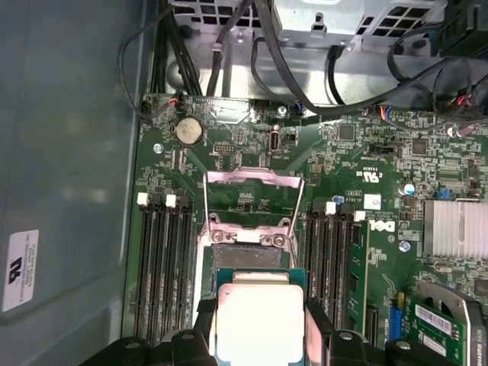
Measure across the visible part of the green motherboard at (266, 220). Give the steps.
Real size ≈ 22.4 cm
Edge pixels: (132, 218), (423, 223)
Size in the image = √((423 - 132)² + (223 - 218)²) = 291 px
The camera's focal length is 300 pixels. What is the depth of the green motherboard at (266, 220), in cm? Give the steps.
Distance from the camera = focal length · real size / size in the image = 300 · 22.4 / 291 = 23.1 cm
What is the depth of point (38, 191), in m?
0.127
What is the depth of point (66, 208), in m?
0.150
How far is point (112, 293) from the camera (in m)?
0.213
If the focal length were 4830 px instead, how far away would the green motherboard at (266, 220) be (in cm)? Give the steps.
Distance from the camera = focal length · real size / size in the image = 4830 · 22.4 / 291 = 371.8 cm
